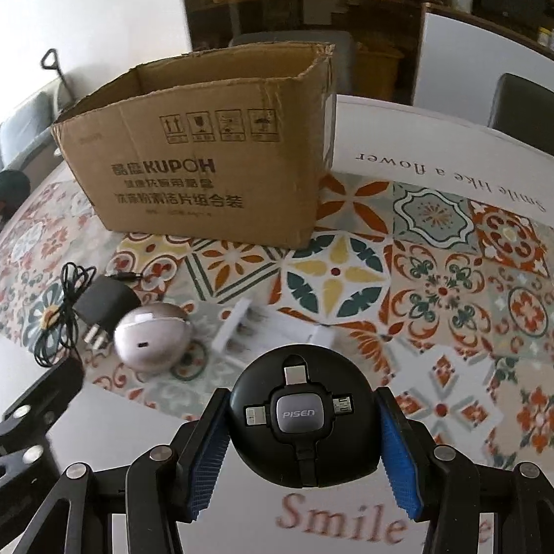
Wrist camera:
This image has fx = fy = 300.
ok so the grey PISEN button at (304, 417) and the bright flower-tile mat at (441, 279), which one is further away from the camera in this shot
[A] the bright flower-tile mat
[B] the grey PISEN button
A
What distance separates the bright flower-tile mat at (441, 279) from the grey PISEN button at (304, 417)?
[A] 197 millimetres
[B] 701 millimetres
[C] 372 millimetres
A
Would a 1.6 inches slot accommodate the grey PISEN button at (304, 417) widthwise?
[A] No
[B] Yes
B
